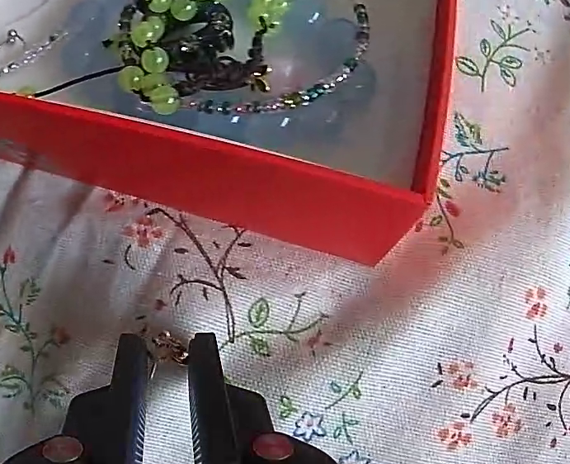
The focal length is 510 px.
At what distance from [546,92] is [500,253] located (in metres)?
0.068

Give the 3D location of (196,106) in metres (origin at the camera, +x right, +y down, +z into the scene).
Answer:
(-0.019, -0.027, 0.108)

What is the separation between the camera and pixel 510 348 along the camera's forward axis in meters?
0.142

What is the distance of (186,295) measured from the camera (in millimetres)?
140

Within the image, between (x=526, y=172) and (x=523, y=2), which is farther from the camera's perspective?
(x=523, y=2)

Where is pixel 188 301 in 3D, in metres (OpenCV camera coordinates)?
(-0.027, 0.020, 0.139)

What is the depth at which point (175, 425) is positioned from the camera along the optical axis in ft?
0.426

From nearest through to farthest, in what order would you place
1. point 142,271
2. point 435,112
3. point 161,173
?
point 435,112, point 161,173, point 142,271

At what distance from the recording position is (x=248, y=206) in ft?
0.410

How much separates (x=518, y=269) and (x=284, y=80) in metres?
0.092

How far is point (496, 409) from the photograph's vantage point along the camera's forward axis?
0.138m

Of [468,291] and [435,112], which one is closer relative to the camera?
[435,112]

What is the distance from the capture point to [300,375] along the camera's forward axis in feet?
0.445

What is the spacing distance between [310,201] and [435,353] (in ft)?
0.207

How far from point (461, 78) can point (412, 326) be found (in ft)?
0.296

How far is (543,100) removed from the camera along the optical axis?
167mm

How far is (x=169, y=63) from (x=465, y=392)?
119mm

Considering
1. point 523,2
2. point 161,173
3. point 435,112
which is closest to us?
point 435,112

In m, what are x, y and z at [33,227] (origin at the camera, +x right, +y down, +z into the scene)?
(-0.081, -0.001, 0.149)

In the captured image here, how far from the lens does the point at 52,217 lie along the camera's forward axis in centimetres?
15.0

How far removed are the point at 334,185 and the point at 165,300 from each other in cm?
6.7

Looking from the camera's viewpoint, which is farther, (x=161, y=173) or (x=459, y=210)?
(x=459, y=210)

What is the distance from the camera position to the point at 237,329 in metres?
0.139
